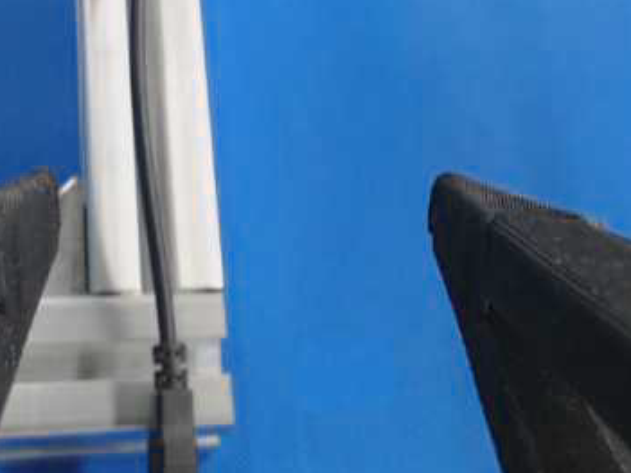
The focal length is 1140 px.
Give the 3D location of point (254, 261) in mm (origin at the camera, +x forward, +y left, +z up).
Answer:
(285, 15, -6)

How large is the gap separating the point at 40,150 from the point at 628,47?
17.6 centimetres

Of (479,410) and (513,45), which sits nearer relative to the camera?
(479,410)

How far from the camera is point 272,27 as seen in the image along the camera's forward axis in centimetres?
31.5

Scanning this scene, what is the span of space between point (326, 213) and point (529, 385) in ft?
0.55

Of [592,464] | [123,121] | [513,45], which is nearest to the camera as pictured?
[592,464]

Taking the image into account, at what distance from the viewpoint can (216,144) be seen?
296 millimetres

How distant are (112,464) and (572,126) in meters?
0.16

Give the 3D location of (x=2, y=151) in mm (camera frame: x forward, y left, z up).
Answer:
(278, 77, 21)

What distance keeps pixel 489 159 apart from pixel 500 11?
0.167ft

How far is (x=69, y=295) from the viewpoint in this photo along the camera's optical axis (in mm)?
246

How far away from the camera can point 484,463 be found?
279 mm

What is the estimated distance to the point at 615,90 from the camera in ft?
1.10

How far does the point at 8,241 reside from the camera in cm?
13.0

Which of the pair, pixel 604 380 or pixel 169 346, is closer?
pixel 604 380

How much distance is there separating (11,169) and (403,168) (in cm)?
10.2

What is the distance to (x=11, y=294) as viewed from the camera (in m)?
0.14

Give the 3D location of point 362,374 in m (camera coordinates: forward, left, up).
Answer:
(0.280, -0.011, -0.033)

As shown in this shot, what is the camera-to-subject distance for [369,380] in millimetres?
280

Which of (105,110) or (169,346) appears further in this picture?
(105,110)

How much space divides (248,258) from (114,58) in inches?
2.34

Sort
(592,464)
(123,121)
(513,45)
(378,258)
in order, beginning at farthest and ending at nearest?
(513,45) > (378,258) > (123,121) > (592,464)

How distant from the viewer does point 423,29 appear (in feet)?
1.07
